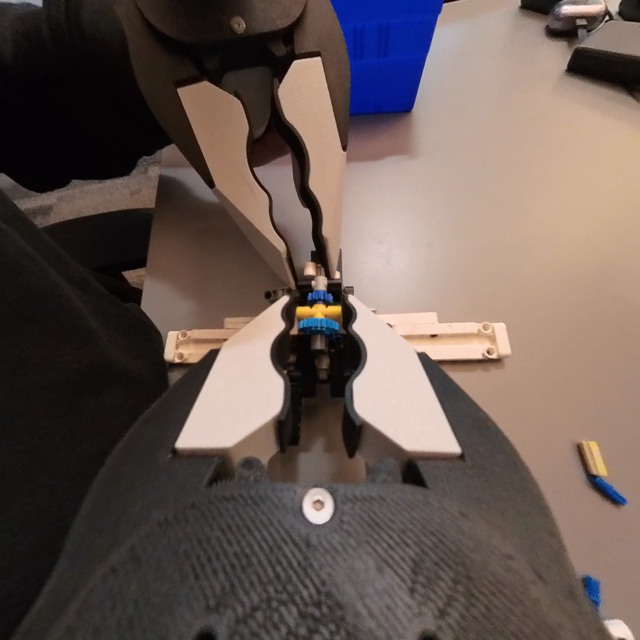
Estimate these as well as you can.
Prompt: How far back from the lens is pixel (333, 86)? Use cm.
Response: About 12.8 centimeters

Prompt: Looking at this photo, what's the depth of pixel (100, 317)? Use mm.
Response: About 160 millimeters

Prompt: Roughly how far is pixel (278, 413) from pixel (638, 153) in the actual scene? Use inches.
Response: About 15.4 inches

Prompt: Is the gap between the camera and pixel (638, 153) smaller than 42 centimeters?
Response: Yes

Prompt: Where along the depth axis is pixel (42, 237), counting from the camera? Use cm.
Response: About 15.2 centimeters

